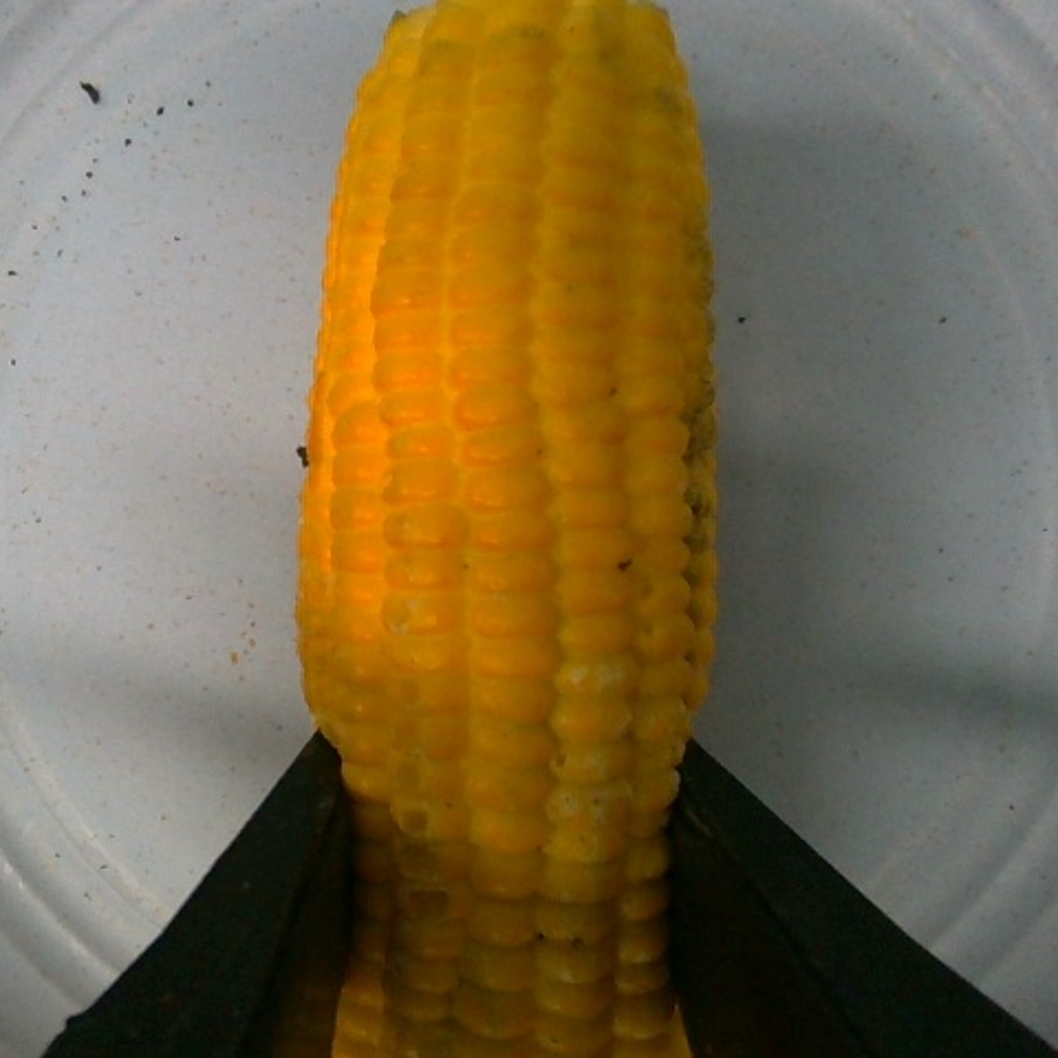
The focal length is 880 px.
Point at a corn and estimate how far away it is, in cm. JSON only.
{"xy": [505, 538], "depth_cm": 7.7}
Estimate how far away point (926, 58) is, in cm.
11.0
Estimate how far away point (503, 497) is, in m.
0.08
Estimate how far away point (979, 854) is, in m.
0.12
